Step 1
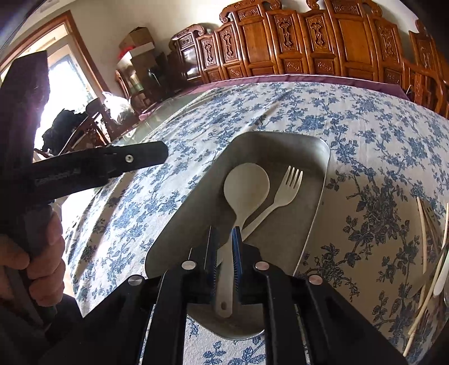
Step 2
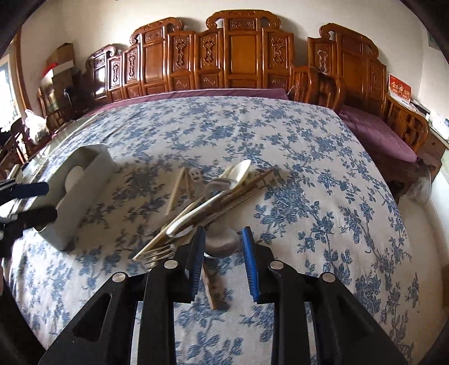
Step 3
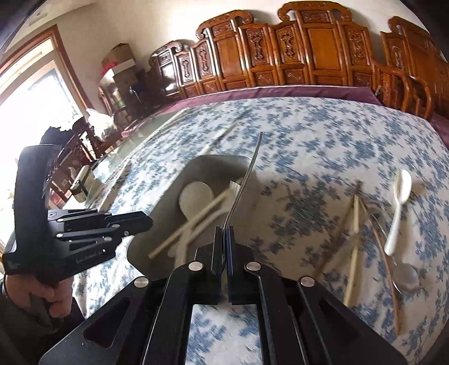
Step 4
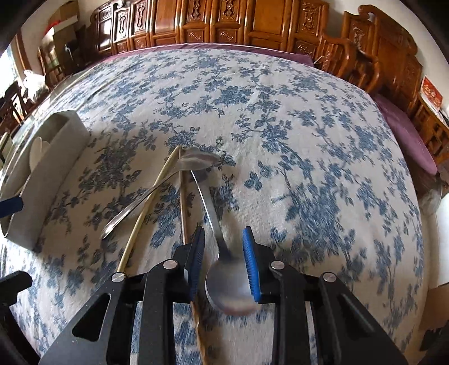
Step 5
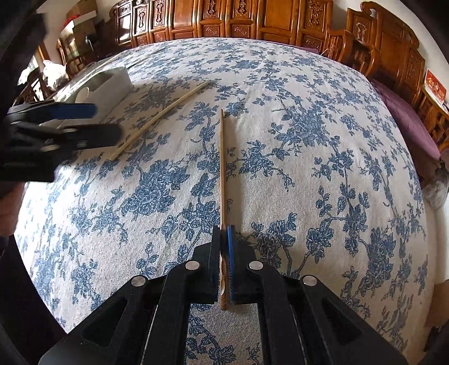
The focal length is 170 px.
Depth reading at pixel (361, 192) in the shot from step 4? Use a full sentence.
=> Pixel (361, 192) in the shot from step 4 appears at a camera distance of 15.5 centimeters.
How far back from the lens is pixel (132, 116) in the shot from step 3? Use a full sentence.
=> Along the camera's viewing axis, pixel (132, 116) in the shot from step 3 is 152.4 centimeters out.
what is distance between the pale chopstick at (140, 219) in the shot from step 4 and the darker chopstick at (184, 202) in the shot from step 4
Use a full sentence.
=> The real-world distance between the pale chopstick at (140, 219) in the shot from step 4 and the darker chopstick at (184, 202) in the shot from step 4 is approximately 4.2 centimeters.
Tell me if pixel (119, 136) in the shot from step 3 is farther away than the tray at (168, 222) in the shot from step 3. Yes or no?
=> yes
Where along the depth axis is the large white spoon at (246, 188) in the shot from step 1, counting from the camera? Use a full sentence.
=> The camera sees the large white spoon at (246, 188) in the shot from step 1 at a depth of 19.9 centimeters.
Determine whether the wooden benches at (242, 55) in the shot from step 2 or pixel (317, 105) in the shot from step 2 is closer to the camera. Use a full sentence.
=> Comparing how far the wooden benches at (242, 55) in the shot from step 2 and pixel (317, 105) in the shot from step 2 are from the camera, the nearer is pixel (317, 105) in the shot from step 2.
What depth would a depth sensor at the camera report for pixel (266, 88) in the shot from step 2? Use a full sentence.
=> The camera sees pixel (266, 88) in the shot from step 2 at a depth of 101.3 centimeters.
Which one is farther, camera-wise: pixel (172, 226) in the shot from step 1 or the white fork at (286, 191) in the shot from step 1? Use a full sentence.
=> Out of pixel (172, 226) in the shot from step 1 and the white fork at (286, 191) in the shot from step 1, the one further from the camera is the white fork at (286, 191) in the shot from step 1.
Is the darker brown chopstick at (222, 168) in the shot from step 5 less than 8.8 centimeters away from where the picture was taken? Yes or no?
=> no
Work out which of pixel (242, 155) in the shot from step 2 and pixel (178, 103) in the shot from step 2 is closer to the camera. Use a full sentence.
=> In the depth comparison of pixel (242, 155) in the shot from step 2 and pixel (178, 103) in the shot from step 2, the closer one is pixel (242, 155) in the shot from step 2.
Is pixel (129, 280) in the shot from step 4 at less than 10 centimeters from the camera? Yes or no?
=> yes
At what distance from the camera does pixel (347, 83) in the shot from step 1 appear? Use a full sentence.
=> The range from the camera to pixel (347, 83) in the shot from step 1 is 60.0 centimeters.
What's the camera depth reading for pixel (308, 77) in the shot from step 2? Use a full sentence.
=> In camera coordinates, pixel (308, 77) in the shot from step 2 has a depth of 51.1 centimeters.
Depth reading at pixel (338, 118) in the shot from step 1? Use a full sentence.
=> The camera is separated from pixel (338, 118) in the shot from step 1 by 26.2 centimeters.
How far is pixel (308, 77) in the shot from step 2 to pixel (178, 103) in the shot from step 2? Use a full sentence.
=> The actual distance between pixel (308, 77) in the shot from step 2 and pixel (178, 103) in the shot from step 2 is close to 51.1 centimeters.
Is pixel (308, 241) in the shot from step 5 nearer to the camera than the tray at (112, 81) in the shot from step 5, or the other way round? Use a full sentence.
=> Looking at the tray at (112, 81) in the shot from step 5 and pixel (308, 241) in the shot from step 5, what sits nearer the lens is pixel (308, 241) in the shot from step 5.
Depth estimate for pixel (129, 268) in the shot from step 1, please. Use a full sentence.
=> By my estimate, pixel (129, 268) in the shot from step 1 is 20.0 centimeters from the camera.
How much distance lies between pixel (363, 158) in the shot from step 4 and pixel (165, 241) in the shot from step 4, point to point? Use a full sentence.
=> Pixel (363, 158) in the shot from step 4 and pixel (165, 241) in the shot from step 4 sit about 26.7 centimeters from each other.
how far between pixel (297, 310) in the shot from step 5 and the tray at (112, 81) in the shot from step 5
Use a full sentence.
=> Pixel (297, 310) in the shot from step 5 and the tray at (112, 81) in the shot from step 5 are 35.6 centimeters apart.
